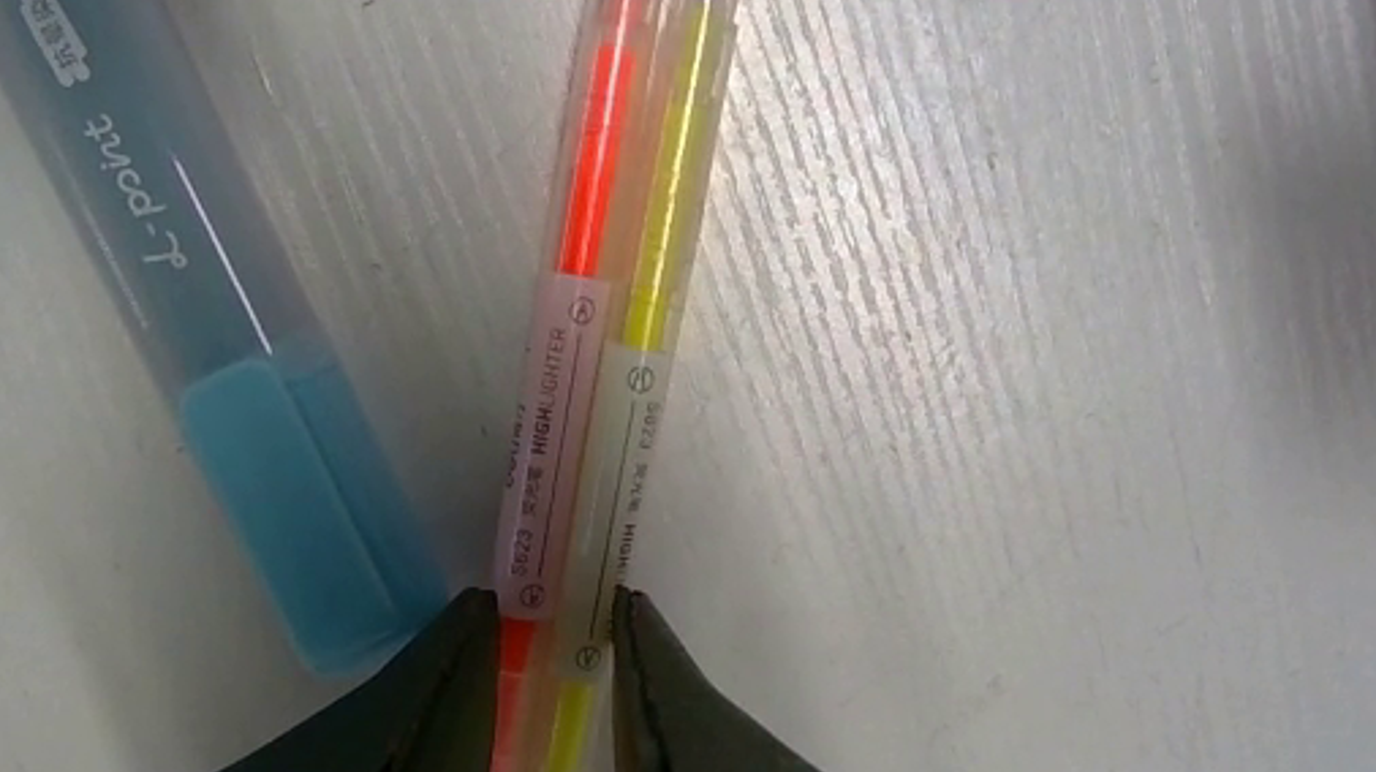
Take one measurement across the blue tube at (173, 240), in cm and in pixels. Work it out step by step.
Physical size ~ 2.2 cm
Endpoints: (104, 276), (257, 199)
Size in the image = sqrt((257 - 104)**2 + (276 - 199)**2) = 171 px
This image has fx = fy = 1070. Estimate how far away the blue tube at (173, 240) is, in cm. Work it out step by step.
Distance from the camera = focal length * physical size / size in the image = 1070 * 2.2 / 171 = 13.8 cm
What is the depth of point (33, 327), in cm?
15.2
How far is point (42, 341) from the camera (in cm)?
15.3
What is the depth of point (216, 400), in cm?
13.8
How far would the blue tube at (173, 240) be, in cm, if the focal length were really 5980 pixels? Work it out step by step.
Distance from the camera = focal length * physical size / size in the image = 5980 * 2.2 / 171 = 76.9 cm
